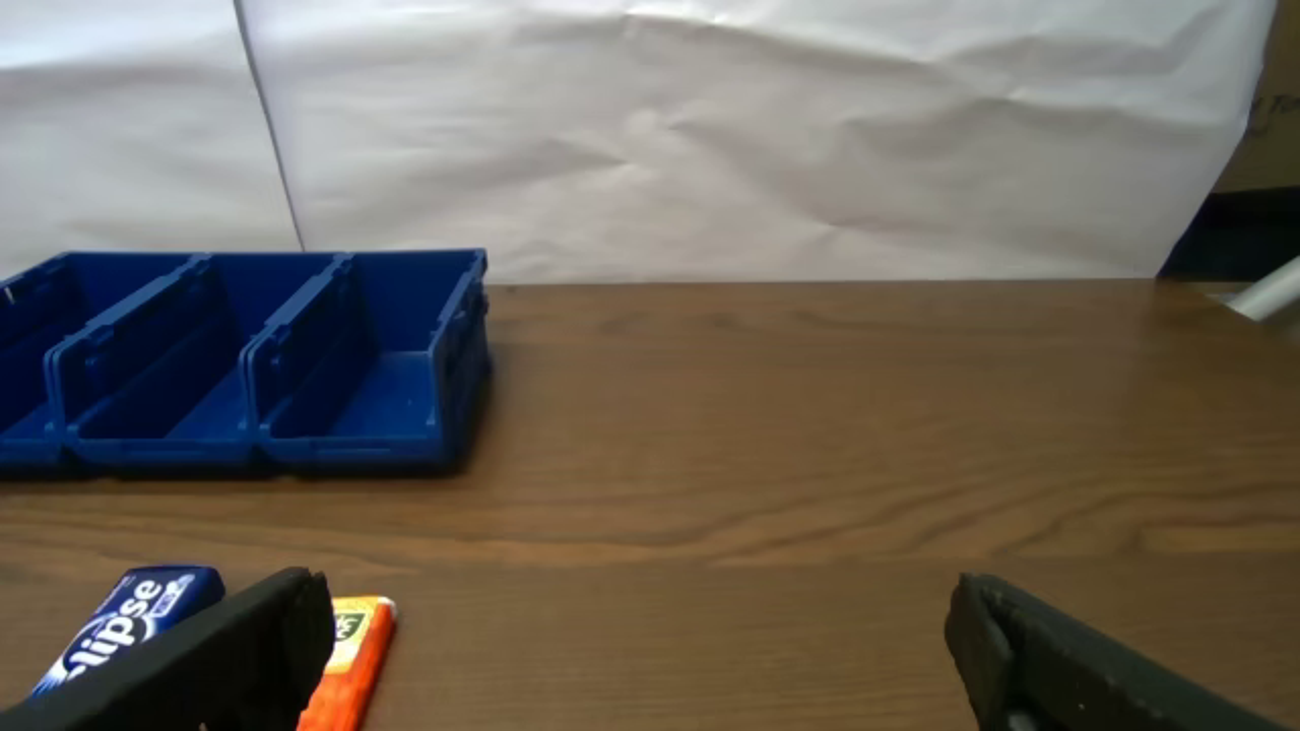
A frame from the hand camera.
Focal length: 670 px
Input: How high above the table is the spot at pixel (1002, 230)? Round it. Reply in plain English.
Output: Its height is 2 inches.
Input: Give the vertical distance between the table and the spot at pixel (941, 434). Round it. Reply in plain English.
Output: It's 0 inches up.
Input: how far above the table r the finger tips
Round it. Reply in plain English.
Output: The drop is 7 inches.
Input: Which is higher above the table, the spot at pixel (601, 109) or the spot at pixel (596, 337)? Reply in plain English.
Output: The spot at pixel (601, 109) is higher.
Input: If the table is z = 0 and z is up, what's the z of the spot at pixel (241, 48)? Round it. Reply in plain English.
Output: It's 8 inches up.
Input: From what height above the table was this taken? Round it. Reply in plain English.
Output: It's 10 inches up.
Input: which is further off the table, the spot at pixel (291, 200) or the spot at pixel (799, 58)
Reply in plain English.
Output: It's the spot at pixel (799, 58).
